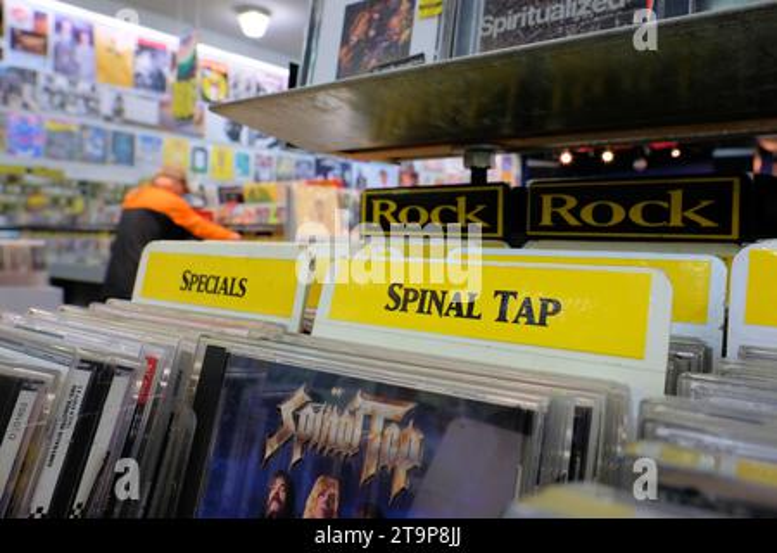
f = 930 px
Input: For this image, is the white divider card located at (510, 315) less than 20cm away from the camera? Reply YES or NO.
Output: NO
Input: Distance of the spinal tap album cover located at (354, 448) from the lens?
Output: about 34.8cm
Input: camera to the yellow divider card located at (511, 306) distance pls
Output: about 39.0cm
